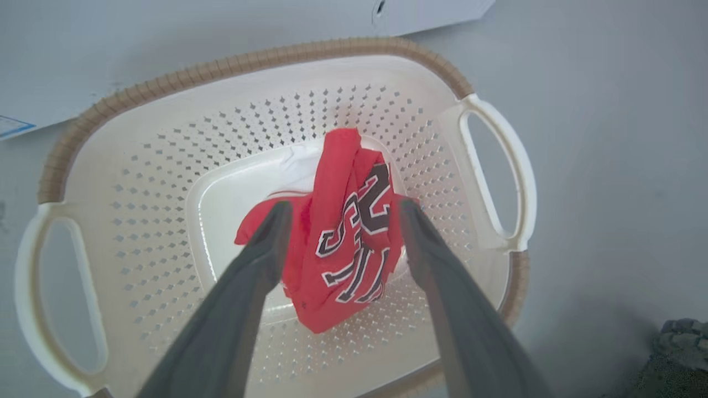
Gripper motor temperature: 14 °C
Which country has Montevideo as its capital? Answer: Uruguay
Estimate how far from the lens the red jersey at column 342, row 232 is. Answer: 23.9 cm, roughly.
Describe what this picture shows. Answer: A gripper's two dark fingers reach over a white perforated basket holding a crumpled red garment with dark, white-edged lettering.
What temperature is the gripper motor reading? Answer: The gripper motor reads 14 °C.
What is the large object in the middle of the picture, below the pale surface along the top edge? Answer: It is a laundry basket with holes in its sides.
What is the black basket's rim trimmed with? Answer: The basket is white, with a tan trim.
